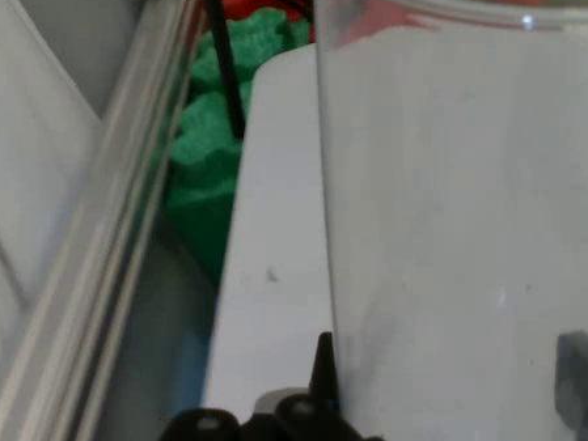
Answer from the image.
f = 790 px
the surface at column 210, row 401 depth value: 51 cm
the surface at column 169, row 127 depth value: 88 cm
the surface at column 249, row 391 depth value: 50 cm
